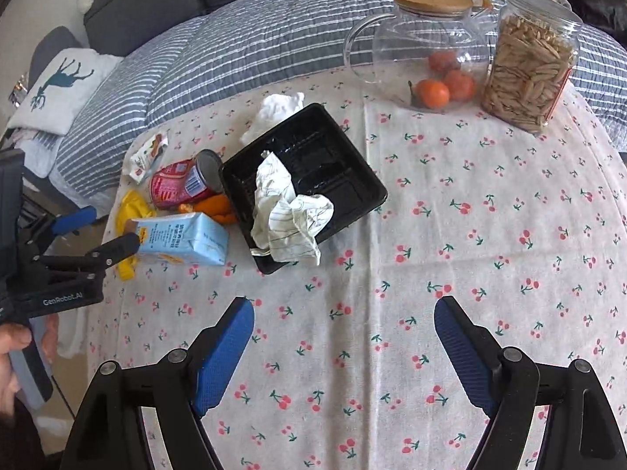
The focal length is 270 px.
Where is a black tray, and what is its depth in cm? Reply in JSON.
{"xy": [310, 144], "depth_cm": 23.9}
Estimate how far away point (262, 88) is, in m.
0.343
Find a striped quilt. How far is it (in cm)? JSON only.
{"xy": [285, 31], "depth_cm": 32.6}
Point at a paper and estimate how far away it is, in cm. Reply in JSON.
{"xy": [288, 223], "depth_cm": 16.0}
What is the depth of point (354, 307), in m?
0.199
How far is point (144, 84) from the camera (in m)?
0.408
